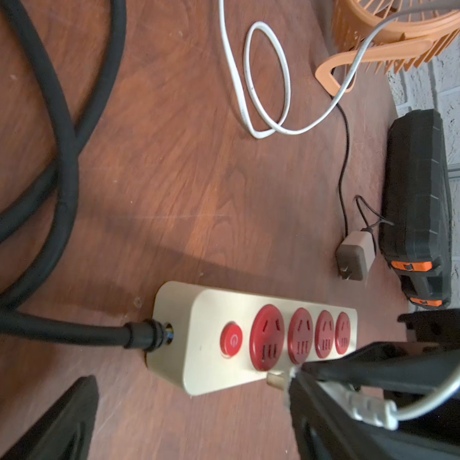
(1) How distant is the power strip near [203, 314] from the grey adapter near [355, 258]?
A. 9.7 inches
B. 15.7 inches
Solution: A. 9.7 inches
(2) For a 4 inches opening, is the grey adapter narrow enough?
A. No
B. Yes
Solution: B. Yes
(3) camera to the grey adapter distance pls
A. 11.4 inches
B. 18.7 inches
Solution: A. 11.4 inches
